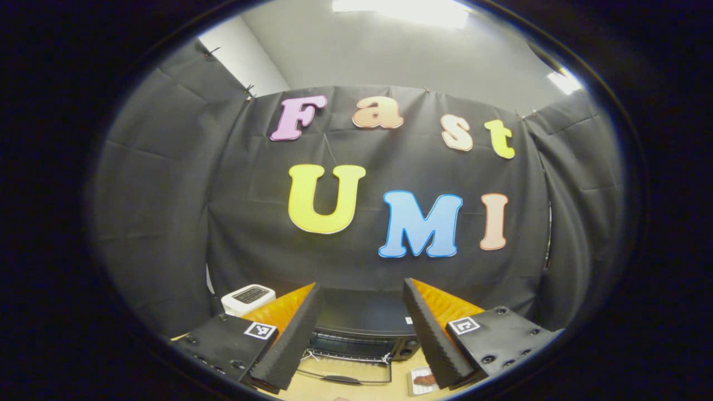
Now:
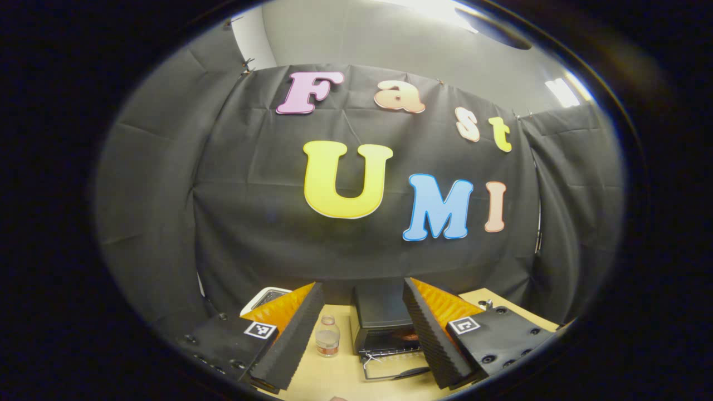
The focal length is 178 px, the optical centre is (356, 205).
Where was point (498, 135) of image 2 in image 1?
[497, 141]
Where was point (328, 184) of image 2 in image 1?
[307, 203]
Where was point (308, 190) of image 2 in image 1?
[291, 208]
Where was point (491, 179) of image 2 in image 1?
[488, 191]
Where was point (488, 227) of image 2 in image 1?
[484, 244]
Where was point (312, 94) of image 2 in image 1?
[299, 121]
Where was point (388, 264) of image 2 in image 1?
[364, 278]
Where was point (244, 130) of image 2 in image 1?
[245, 156]
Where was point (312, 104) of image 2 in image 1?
[299, 130]
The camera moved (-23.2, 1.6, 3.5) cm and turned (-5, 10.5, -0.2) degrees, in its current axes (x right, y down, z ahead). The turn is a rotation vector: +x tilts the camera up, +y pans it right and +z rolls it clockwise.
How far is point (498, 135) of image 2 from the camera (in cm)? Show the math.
Same point in image 1: (497, 141)
Lens distortion: too large to triangulate
Depth by eye: about 76.5 cm
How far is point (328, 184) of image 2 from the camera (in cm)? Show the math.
Same point in image 1: (307, 203)
Lens distortion: small
With the camera's turn undone = (307, 203) rotated by (5, -10.5, 0.2) degrees = (269, 186)
Shift in x = 269 - 328 = -59 px
Pixels from centre = 269 - 356 = -87 px
Depth = (focal length * move right - pixels from centre * move ahead) / shift = (178 * (-23.2) - (-87) * 3.5) / (-59) = (-4129.6 - (-304.5)) / (-59) = -3825.1 / (-59) = 64.8 cm
